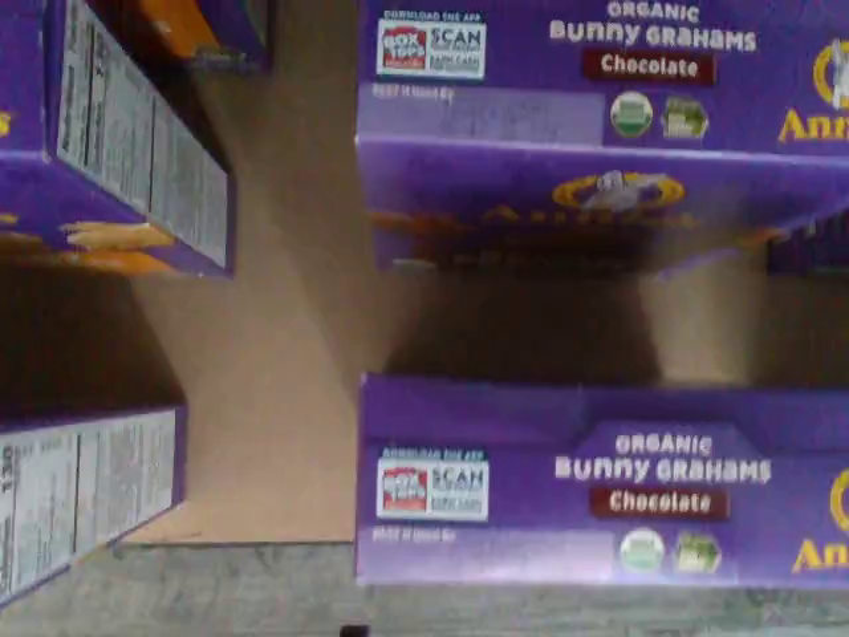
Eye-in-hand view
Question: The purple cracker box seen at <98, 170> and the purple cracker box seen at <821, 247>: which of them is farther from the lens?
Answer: The purple cracker box seen at <821, 247>.

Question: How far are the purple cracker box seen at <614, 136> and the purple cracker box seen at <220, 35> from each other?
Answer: ~21.9cm.

